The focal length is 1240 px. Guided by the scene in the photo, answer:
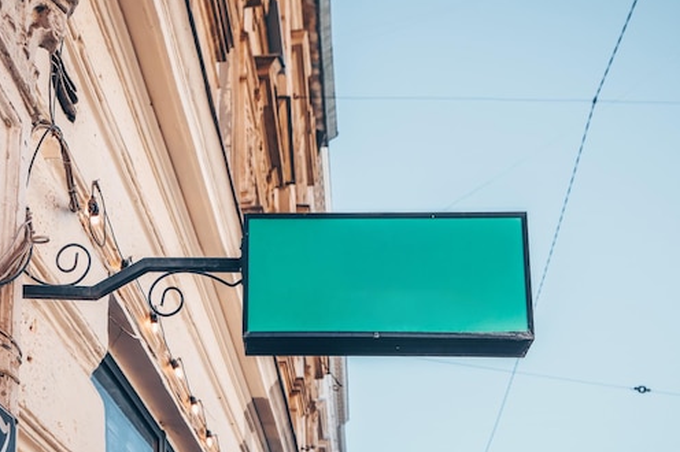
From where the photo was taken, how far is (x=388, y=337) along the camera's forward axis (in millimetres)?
3913

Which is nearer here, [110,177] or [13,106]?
[13,106]

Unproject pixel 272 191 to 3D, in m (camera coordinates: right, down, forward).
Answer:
(-0.79, -0.41, 14.42)

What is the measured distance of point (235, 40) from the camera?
10.6 meters

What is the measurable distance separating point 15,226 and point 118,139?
7.22 ft

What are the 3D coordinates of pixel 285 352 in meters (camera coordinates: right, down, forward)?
(-0.18, 0.42, 4.09)

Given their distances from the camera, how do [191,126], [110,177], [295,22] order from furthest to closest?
[295,22] → [191,126] → [110,177]

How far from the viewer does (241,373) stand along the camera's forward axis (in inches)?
384

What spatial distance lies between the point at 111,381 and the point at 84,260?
3.98ft

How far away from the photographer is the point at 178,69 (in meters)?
6.08

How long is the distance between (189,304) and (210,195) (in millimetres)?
745

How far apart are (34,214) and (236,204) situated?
385cm

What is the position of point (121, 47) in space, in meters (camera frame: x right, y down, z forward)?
(-0.98, -0.81, 5.62)

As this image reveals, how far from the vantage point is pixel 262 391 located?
10.2m

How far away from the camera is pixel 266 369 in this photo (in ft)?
33.6

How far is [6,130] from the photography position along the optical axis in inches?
133

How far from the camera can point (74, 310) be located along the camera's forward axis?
184 inches

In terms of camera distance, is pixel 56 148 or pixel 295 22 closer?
pixel 56 148

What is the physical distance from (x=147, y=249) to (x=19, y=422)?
228cm

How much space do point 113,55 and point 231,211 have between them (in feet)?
8.06

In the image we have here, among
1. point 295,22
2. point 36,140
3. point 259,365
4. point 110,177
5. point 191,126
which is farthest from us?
point 295,22

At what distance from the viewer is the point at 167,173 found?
6.61 meters

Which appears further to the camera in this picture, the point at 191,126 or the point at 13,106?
the point at 191,126
